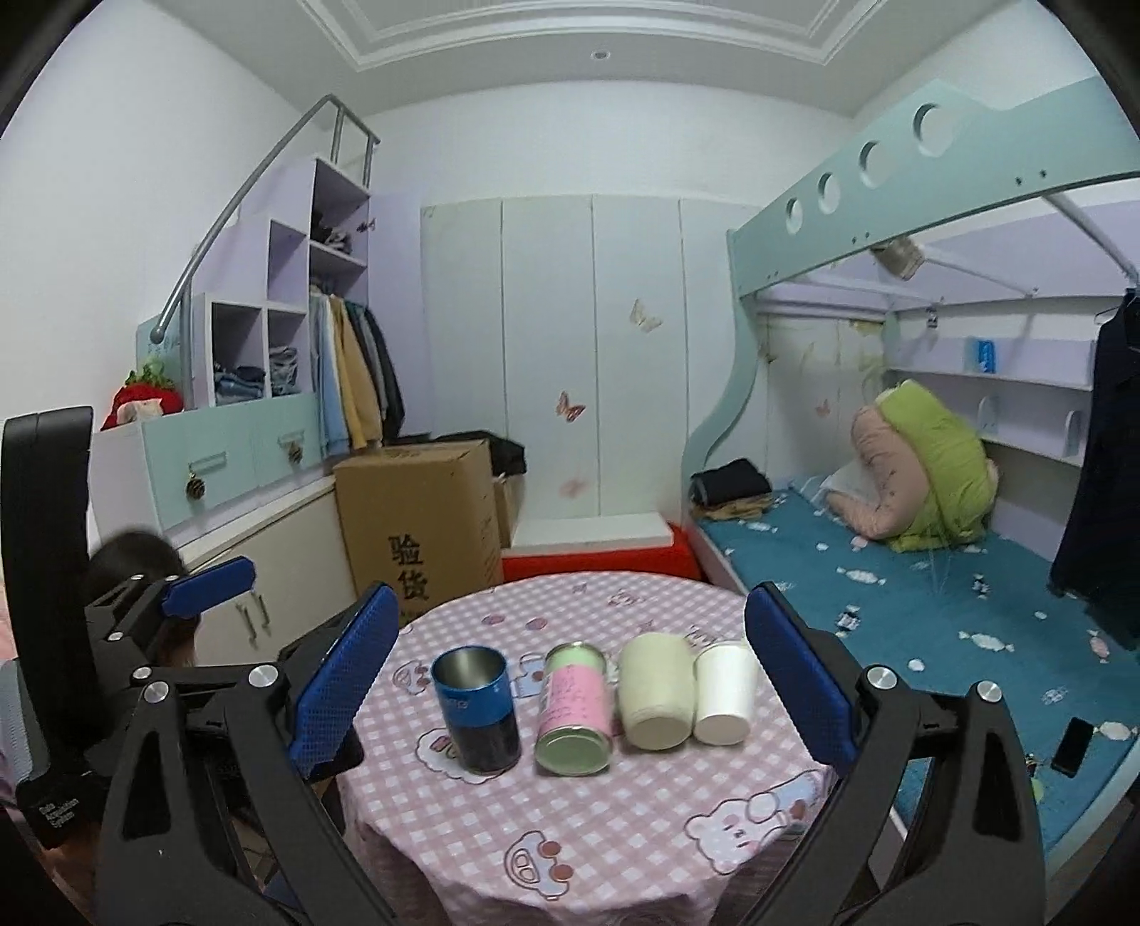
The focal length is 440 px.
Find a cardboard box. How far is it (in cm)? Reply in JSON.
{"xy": [508, 486], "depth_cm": 172.9}
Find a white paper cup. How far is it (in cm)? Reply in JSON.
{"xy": [726, 667], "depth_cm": 36.4}
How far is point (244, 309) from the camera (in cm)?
93.9
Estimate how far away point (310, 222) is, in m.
1.25
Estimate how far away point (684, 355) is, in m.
1.82
